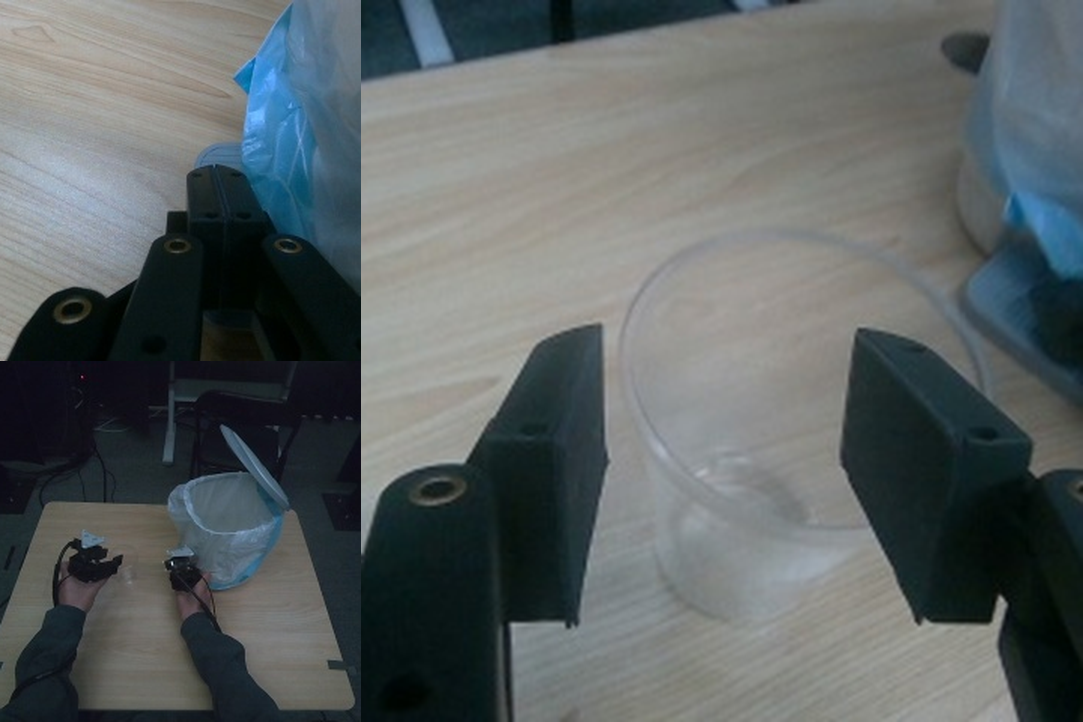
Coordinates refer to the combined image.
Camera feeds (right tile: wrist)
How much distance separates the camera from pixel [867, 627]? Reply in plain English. The estimated depth of pixel [867, 627] from the camera is 0.190 meters.
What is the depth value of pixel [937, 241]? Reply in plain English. Pixel [937, 241] is at a depth of 0.288 meters.
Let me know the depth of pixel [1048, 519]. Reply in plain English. In this image, the depth of pixel [1048, 519] is roughly 0.070 meters.
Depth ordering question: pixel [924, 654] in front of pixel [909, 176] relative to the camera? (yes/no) Yes
